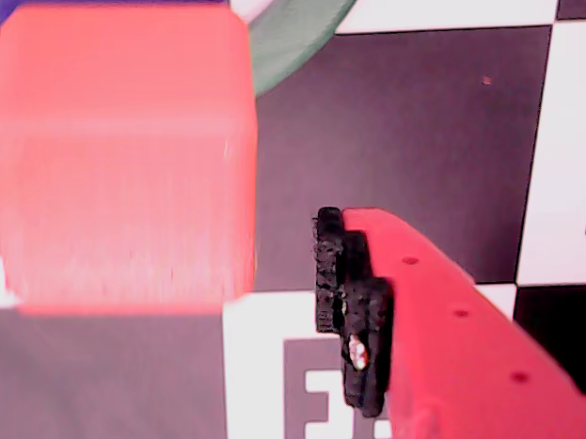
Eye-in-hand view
How far from the camera would you say the spot at pixel (442,48) is? -> 11.4 cm
What is the direct line distance between the spot at pixel (125,334) and the spot at pixel (415,51)? -> 9.0 cm
Depth of the spot at pixel (401,70) from the viewer? -> 11.6 cm
Judging by depth only, is the spot at pixel (415,51) nearer to the viewer than the spot at pixel (150,340)? -> Yes
Distance of the spot at pixel (125,334) from the lens? -> 14.3 cm
